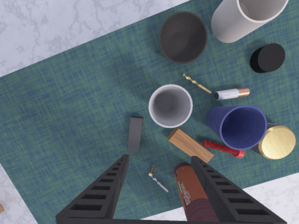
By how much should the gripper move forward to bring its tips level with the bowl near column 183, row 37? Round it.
7 inches

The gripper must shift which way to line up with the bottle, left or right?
right

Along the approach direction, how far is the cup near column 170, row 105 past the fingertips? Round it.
7 inches

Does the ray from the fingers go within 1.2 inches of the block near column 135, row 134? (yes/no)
no

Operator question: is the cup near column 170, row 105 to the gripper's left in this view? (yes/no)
no

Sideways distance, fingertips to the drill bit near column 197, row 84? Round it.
right by 4 inches

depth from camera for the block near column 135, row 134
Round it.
11 inches

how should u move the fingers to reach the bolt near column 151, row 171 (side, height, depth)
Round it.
left by 0 inches / down by 6 inches / forward by 7 inches

